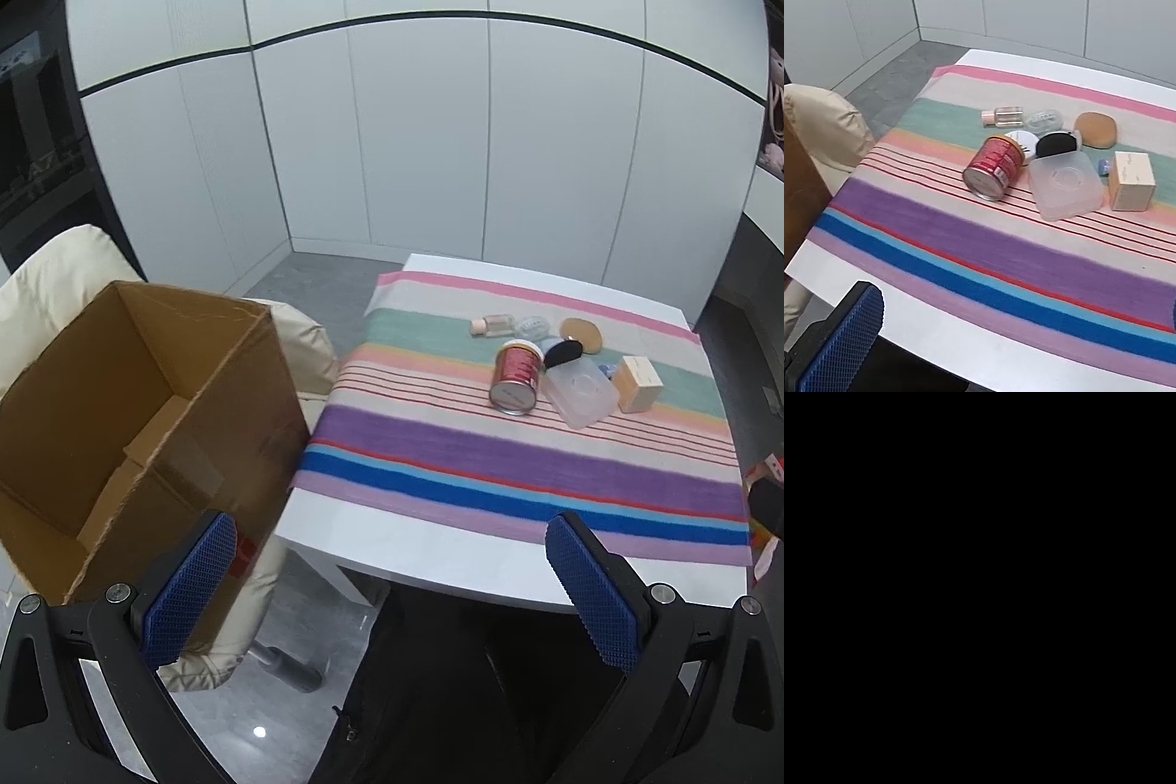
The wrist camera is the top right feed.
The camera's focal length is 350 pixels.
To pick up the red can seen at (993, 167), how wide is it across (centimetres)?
6 centimetres, roughly.
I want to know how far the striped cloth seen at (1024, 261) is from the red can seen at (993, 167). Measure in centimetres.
About 11 centimetres, straight-line.
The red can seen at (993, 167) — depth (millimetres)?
Somewhere near 397 millimetres.
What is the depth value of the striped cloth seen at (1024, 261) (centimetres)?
It's about 38 centimetres away.
